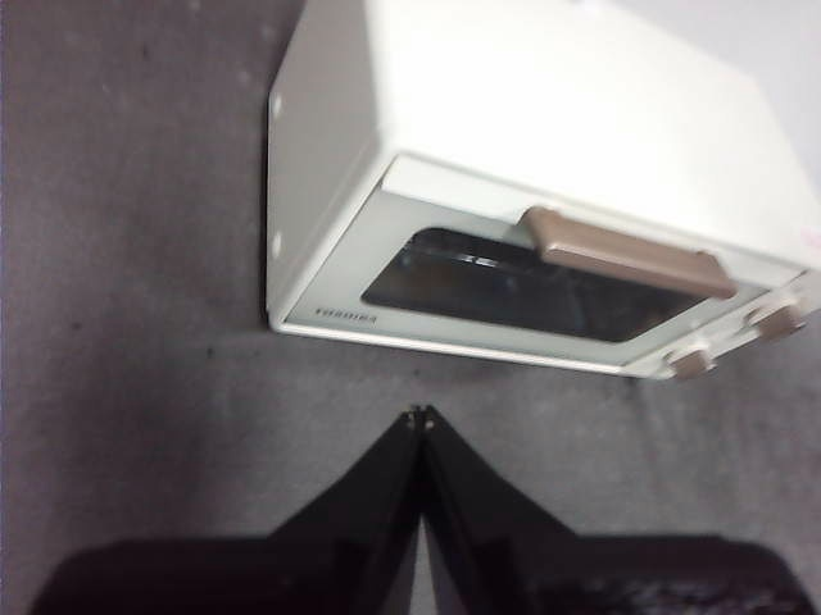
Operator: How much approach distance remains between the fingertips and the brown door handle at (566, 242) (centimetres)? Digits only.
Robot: 15.5
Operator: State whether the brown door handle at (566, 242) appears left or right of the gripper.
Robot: right
